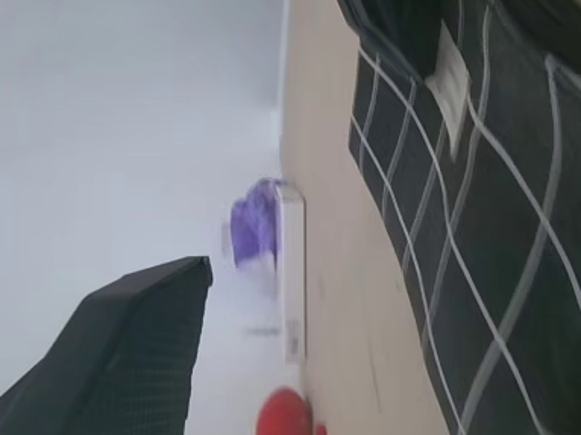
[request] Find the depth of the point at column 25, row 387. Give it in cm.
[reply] 6.5 cm
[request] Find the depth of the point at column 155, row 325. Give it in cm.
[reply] 7.9 cm
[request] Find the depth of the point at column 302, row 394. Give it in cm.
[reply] 68.2 cm
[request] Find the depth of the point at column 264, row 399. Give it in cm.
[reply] 69.1 cm
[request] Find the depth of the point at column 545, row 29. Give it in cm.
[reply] 10.9 cm
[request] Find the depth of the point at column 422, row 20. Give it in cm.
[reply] 16.9 cm
